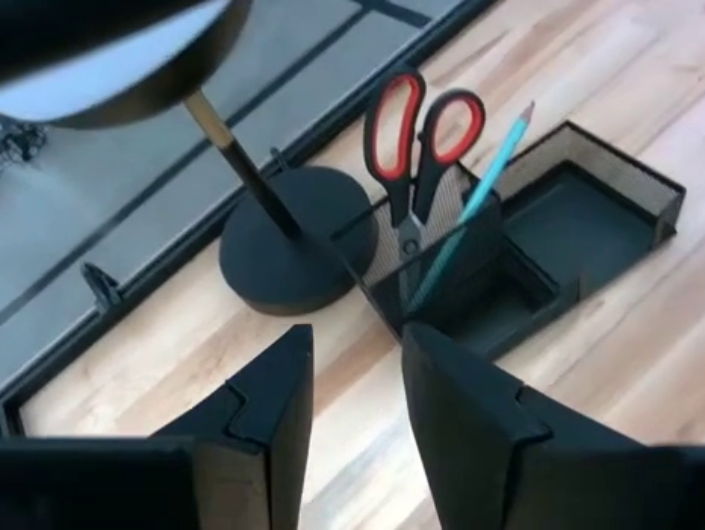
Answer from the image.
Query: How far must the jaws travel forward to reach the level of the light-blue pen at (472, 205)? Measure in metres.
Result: Approximately 0.216 m
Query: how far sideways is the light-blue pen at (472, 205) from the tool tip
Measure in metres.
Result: 0.090 m to the right
